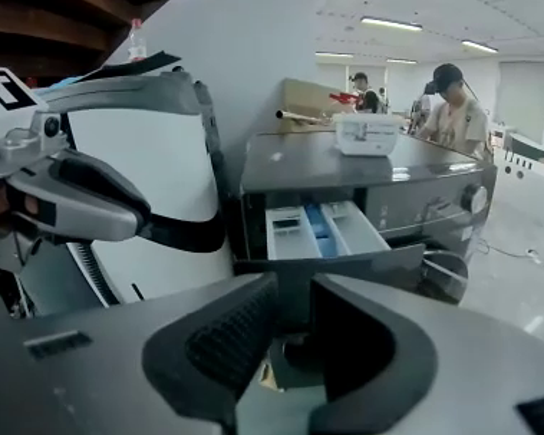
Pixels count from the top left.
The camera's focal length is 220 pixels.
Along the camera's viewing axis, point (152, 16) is 104.3 centimetres out.
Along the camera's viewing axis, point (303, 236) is 32.8 centimetres out.
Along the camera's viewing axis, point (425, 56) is 362.3 centimetres out.
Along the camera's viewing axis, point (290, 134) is 74.9 centimetres out.
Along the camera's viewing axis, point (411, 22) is 240.1 centimetres out.
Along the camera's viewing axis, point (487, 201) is 37.7 centimetres out.
